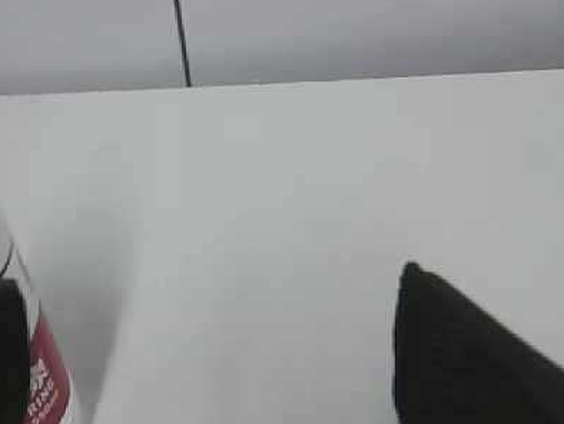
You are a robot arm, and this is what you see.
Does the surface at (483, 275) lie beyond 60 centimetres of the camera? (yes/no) No
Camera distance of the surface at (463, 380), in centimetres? 10
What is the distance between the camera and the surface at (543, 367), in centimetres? 9
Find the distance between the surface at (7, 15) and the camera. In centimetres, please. 50
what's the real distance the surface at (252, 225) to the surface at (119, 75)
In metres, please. 0.20
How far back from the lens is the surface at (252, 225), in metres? 0.41
